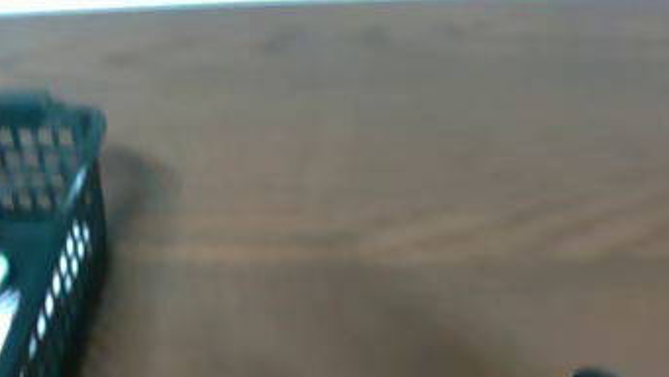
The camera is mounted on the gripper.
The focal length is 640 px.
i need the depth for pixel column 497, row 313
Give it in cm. 35.8
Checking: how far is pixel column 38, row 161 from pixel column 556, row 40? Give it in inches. 17.5
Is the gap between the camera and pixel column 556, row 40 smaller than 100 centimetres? yes
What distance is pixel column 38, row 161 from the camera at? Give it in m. 0.359
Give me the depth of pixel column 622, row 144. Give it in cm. 47.3
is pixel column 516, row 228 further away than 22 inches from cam no
